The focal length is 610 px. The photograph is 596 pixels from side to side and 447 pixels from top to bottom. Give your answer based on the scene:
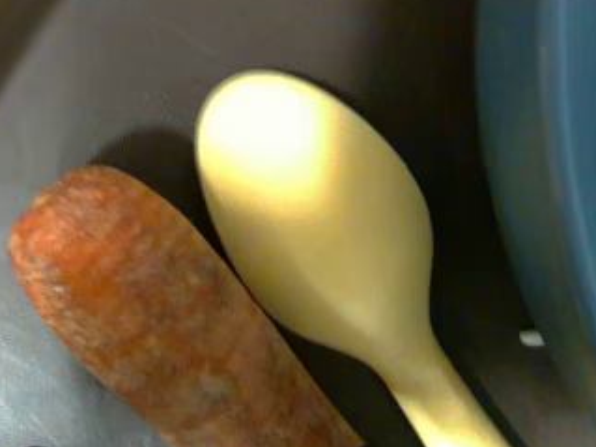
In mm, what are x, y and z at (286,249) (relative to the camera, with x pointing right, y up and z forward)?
(-2, -4, 103)

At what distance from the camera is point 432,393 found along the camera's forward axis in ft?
0.38

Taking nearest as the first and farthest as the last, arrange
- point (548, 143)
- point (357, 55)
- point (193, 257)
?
point (548, 143) → point (193, 257) → point (357, 55)

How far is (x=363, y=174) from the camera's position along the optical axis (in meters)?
0.10

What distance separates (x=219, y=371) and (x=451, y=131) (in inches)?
2.39

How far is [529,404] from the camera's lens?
0.12 metres

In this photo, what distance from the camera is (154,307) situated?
83 millimetres

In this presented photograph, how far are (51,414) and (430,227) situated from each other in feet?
0.25

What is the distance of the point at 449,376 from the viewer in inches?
4.60

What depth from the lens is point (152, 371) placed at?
0.275 ft

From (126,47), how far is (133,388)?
0.06 m

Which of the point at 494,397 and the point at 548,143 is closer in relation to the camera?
the point at 548,143

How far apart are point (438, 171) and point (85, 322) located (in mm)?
69

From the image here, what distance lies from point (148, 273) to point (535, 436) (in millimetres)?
88

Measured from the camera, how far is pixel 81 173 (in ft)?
0.29

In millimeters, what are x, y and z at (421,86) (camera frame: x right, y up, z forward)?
(21, 24, 114)

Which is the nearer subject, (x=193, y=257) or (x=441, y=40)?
(x=193, y=257)

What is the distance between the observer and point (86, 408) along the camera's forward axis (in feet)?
0.35

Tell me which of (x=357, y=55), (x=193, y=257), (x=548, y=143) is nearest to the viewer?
(x=548, y=143)

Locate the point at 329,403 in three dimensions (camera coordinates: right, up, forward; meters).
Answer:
(0.005, -0.031, 0.105)

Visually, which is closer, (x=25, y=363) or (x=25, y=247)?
(x=25, y=247)

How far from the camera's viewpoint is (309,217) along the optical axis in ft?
0.34

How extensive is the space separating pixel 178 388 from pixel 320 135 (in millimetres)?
48
